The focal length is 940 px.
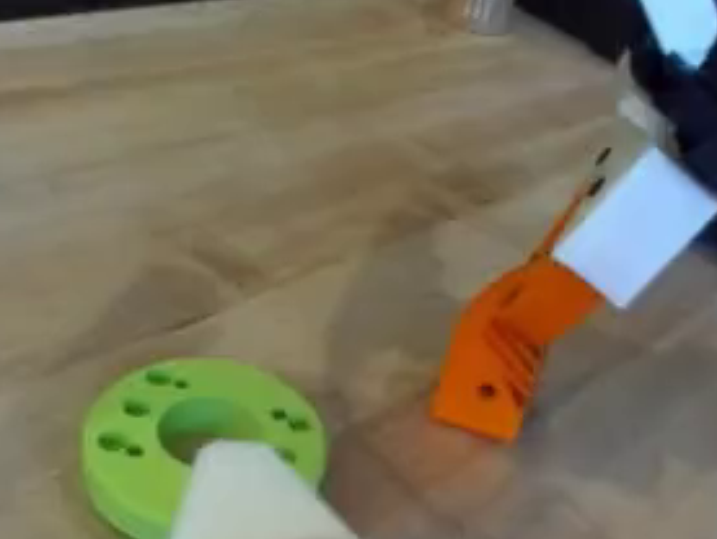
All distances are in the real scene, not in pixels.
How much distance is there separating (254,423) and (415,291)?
147 mm

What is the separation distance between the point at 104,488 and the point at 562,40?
65.4 centimetres

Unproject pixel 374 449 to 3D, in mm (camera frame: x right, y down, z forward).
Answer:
(7, 74, 383)

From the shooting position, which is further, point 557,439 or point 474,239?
point 474,239

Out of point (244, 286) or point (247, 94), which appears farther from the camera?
point (247, 94)

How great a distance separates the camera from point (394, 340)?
447mm

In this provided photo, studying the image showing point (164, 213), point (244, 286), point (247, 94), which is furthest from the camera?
point (247, 94)

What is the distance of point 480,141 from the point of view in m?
0.65

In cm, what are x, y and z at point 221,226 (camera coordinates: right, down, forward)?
(-7.0, -2.2, 50.1)

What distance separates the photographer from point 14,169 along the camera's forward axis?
51.1 centimetres

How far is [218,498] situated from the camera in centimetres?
12.5

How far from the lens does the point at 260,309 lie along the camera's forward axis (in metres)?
0.45

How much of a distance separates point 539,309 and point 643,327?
148 mm

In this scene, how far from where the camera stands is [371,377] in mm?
420

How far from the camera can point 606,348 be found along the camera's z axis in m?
0.47

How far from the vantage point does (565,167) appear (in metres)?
0.64

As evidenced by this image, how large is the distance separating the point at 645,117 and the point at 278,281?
218mm

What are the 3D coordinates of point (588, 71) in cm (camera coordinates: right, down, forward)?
(19.6, -16.7, 80.3)

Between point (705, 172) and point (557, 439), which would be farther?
point (557, 439)

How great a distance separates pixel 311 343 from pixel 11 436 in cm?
13.5

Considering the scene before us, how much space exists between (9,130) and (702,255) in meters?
0.41

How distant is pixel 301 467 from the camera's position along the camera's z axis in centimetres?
34.2

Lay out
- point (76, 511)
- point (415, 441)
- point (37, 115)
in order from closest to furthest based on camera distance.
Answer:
point (76, 511)
point (415, 441)
point (37, 115)
